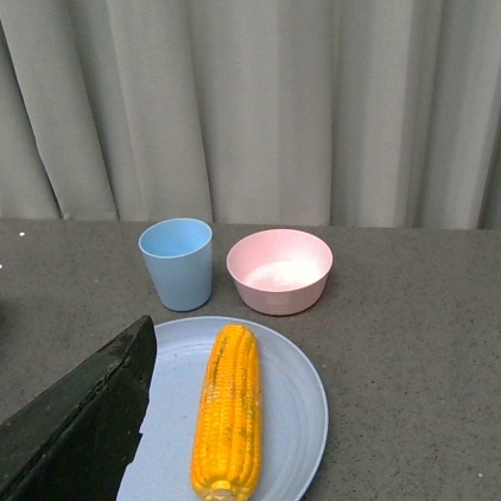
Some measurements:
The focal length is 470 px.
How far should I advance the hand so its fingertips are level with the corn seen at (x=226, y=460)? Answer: 4.8 inches
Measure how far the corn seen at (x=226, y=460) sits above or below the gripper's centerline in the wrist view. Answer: Down 9.2 inches
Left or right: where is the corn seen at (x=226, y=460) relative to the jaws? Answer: Left
